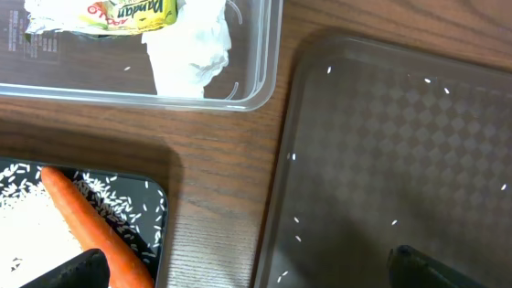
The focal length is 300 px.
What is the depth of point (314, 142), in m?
0.282
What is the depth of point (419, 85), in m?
0.290
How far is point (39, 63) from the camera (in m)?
0.258
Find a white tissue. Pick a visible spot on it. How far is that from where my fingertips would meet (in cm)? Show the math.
Where the fingertips would meet: pixel (246, 262), depth ≈ 9.5 cm
White tissue: pixel (188, 46), depth ≈ 24.7 cm
Forward = object depth − fingertip depth = 24.7 − 9.5 = 15.2 cm
Right of the fingertips ≈ -4.9 cm
Down from the fingertips ≈ -12.6 cm
Straight-line distance = √(forward² + right² + down²) = √(15.2² + (-4.9)² + (-12.6)²) = 20.3 cm
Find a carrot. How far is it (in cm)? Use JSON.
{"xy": [130, 282], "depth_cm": 24.6}
